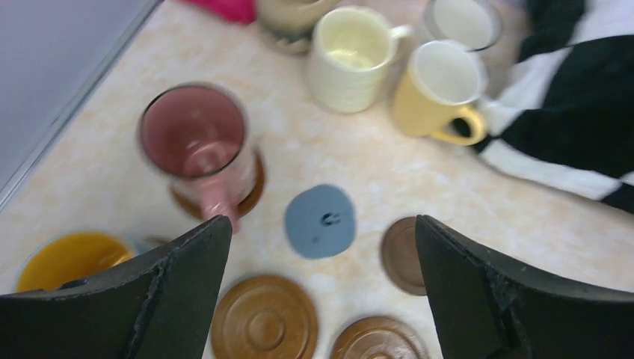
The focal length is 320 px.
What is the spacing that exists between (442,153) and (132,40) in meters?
0.441

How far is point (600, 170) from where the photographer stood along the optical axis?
361 mm

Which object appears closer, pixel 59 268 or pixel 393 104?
pixel 59 268

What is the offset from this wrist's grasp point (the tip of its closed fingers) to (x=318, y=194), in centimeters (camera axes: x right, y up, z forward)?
(-0.4, 0.2, 23.8)

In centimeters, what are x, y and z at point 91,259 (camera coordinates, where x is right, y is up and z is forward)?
(-18.7, -6.5, 25.9)

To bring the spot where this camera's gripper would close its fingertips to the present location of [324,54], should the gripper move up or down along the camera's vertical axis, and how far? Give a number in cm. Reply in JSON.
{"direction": "up", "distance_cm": 15.5}

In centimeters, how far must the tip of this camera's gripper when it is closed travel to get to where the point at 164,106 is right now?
19.5

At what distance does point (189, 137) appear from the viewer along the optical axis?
0.334m

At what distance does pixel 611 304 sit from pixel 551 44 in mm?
432

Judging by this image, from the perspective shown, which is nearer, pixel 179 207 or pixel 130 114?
pixel 179 207

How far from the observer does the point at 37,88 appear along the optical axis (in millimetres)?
373

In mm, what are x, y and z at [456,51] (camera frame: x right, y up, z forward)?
(146, 139, 349)

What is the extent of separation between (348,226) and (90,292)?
1.071 ft

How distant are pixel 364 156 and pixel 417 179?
7.3 cm

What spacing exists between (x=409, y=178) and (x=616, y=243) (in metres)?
0.282

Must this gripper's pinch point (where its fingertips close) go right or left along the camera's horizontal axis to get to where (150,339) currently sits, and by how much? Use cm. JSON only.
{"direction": "left", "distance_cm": 4.3}

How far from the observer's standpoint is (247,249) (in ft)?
1.179

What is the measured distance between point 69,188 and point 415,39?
1.451 feet

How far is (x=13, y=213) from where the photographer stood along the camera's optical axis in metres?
0.343

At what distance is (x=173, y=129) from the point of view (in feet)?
0.956

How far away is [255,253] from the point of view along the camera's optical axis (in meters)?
0.359

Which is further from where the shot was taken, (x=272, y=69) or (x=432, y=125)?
(x=272, y=69)

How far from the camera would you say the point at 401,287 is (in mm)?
361

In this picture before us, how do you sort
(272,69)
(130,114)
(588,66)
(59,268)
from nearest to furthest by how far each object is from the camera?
(59,268) < (588,66) < (130,114) < (272,69)

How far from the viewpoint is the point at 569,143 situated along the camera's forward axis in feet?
1.116

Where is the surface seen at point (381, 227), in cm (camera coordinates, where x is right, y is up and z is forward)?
(7.0, -5.7, 38.4)

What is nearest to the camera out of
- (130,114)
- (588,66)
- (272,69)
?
(588,66)
